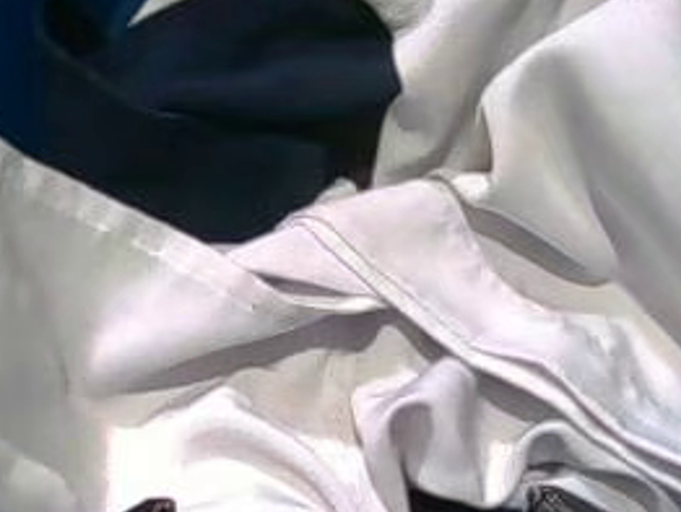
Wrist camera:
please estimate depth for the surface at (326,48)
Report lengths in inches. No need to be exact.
roughly 12in

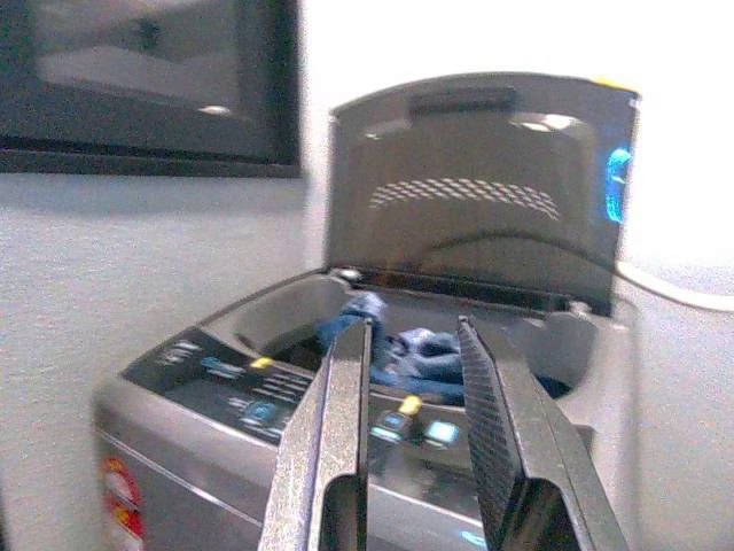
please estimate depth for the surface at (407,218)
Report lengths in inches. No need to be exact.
roughly 29in

